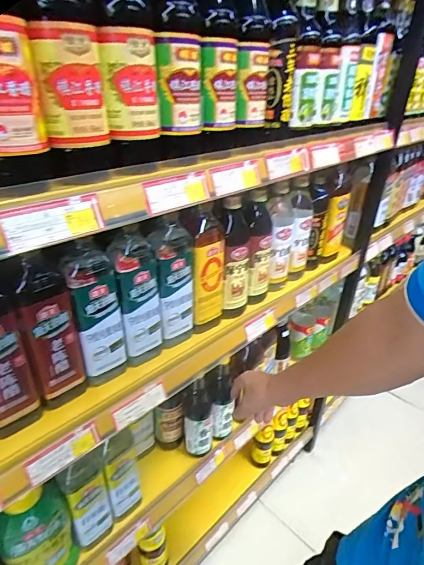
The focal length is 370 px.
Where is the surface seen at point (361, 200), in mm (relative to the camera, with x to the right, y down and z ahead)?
(390, -214, 962)

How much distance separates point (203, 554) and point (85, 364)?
32.47 inches

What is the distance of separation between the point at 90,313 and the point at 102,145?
21.5 cm

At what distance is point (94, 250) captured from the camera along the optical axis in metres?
0.476

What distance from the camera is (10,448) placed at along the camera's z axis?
1.472 ft

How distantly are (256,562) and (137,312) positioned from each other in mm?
1019

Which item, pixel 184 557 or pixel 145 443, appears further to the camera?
pixel 184 557

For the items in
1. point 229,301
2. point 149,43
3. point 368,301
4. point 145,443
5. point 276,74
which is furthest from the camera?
point 368,301

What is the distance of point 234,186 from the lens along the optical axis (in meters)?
0.501

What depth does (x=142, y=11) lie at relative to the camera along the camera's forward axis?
1.252ft

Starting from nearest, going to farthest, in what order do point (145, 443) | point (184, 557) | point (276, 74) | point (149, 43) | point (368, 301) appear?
point (149, 43) → point (276, 74) → point (145, 443) → point (184, 557) → point (368, 301)

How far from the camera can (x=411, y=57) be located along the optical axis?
0.756 m

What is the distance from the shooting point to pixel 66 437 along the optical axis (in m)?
0.471

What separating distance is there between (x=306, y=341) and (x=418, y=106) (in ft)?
2.286

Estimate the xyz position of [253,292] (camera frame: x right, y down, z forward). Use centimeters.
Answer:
(8.2, 2.0, 72.8)

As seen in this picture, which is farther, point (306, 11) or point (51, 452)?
point (306, 11)

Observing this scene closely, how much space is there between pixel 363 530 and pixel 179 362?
12.63 inches

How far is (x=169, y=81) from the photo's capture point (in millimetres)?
406

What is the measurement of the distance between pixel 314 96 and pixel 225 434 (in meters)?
0.698

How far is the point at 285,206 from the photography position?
762 mm

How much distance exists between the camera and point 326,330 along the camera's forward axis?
1.095m

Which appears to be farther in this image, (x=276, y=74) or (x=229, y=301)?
(x=229, y=301)

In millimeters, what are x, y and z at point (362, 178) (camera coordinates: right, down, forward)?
(394, -273, 964)
